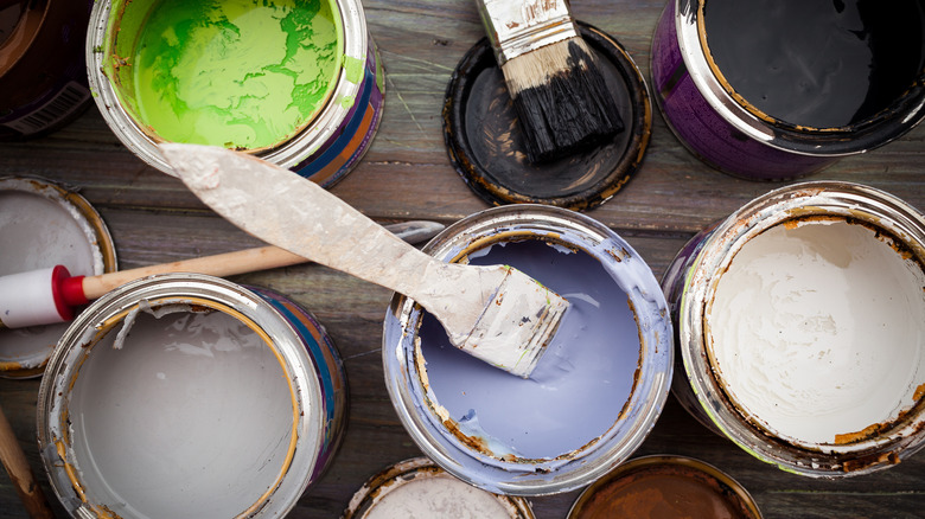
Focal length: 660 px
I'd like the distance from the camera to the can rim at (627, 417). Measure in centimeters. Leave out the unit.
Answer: 25.7
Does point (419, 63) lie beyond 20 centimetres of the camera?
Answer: yes
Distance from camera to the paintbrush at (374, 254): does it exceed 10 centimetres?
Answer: yes
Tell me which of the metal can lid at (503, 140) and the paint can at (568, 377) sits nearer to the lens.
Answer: paint can
